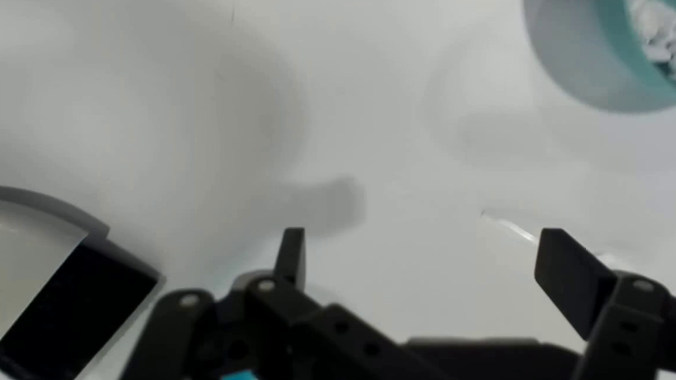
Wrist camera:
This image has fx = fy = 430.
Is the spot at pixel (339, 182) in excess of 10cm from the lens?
Yes
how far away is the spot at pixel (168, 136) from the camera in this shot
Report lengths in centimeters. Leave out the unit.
32.0
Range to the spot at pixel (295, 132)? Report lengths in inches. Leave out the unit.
12.6
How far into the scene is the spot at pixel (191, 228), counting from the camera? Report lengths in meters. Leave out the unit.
0.338
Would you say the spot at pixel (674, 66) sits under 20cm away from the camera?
No
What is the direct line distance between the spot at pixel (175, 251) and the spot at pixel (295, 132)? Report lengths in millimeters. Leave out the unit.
136
